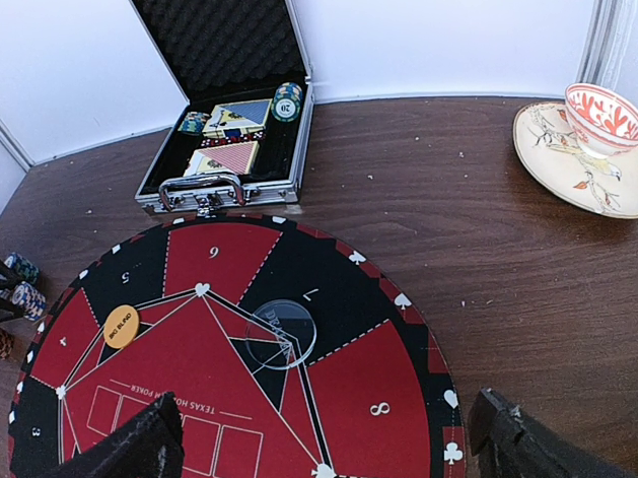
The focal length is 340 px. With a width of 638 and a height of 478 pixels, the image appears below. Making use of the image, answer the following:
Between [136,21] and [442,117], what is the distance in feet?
1.55

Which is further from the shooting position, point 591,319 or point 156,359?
point 156,359

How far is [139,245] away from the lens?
0.38 meters

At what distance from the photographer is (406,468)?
0.664 feet

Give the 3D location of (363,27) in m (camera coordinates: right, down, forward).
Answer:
(0.059, -0.283, 0.400)

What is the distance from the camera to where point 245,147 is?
16.01 inches

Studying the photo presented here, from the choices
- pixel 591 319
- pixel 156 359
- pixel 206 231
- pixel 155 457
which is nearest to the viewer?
pixel 155 457

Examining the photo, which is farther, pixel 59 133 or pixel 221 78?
pixel 59 133

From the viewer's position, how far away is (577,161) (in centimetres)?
32.0

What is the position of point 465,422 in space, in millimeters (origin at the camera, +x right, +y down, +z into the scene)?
(108, 136, 214)

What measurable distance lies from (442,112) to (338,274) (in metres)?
0.28

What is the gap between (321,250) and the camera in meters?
0.33

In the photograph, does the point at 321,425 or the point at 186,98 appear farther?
the point at 186,98

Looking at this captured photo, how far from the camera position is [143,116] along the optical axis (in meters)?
0.54

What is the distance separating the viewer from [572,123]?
11.88 inches

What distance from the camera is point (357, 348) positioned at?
0.866 feet

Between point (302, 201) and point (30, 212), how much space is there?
21.45 inches

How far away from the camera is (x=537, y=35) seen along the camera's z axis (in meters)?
0.36

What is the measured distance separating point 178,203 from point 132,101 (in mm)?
298

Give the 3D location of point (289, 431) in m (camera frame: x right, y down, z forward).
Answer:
(-0.023, 0.146, 0.233)

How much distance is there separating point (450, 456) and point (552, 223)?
24.2 centimetres

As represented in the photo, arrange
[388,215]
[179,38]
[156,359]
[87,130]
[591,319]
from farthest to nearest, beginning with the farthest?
[87,130] → [179,38] → [388,215] → [156,359] → [591,319]

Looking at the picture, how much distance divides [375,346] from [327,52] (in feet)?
1.27
